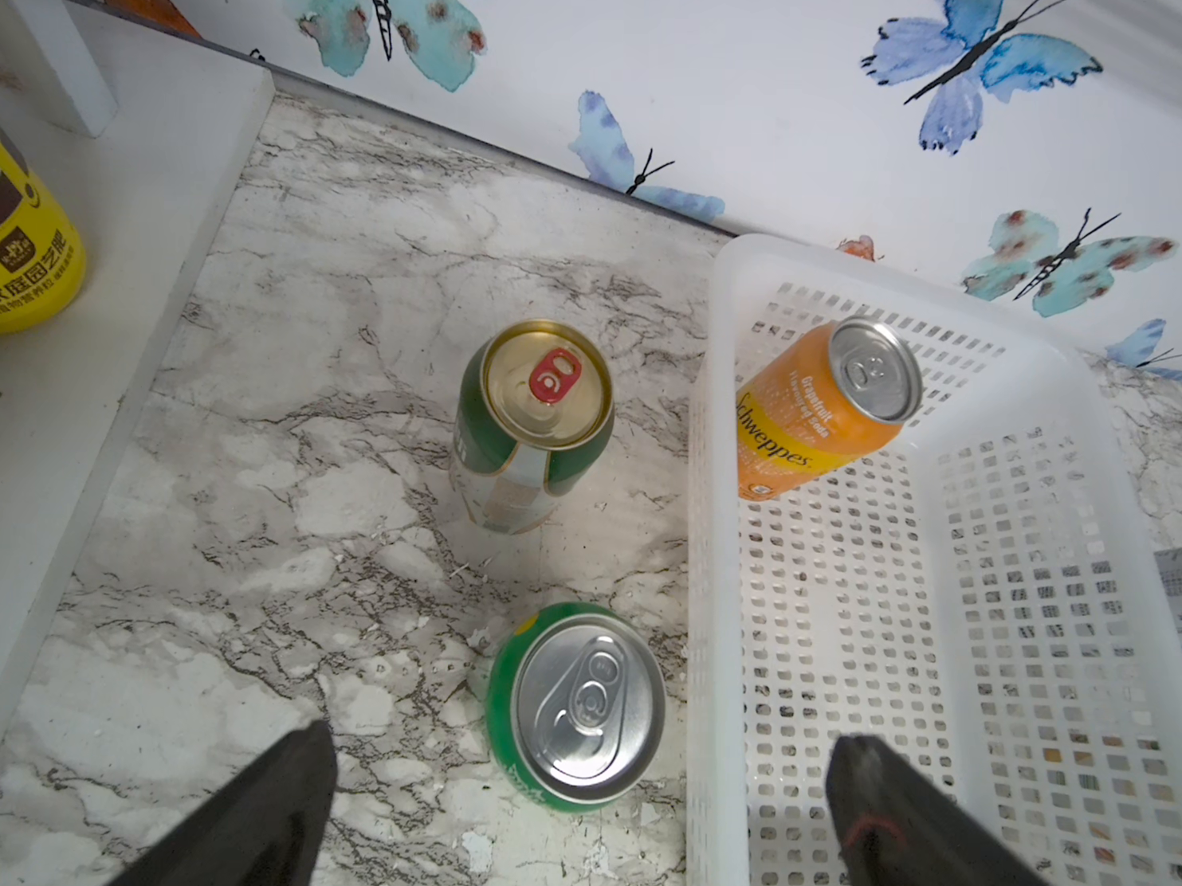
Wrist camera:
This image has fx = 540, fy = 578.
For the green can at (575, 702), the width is 59 mm.
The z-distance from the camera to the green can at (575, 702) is 174 mm.
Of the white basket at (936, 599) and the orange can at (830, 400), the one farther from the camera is the white basket.
